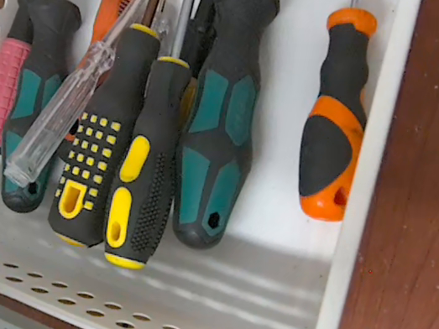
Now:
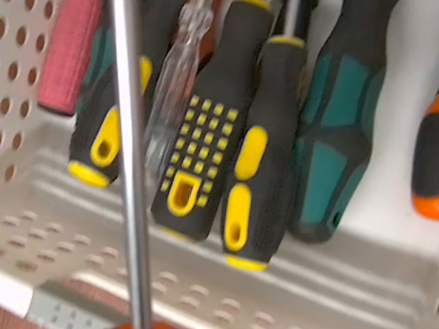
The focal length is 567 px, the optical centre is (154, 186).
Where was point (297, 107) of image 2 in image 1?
[182, 120]
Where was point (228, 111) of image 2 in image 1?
[112, 123]
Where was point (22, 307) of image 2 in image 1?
out of view
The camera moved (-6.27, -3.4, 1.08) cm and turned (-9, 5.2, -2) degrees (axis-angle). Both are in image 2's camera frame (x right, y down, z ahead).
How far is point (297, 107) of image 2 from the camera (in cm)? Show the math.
Same point in image 1: (182, 120)
Lens distortion: small, but non-square pixels can throw off triangulation
Estimated depth ≈ 22.3 cm
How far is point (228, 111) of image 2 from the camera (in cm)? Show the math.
Same point in image 1: (112, 123)
Lens distortion: small, but non-square pixels can throw off triangulation
Estimated depth ≈ 22.2 cm
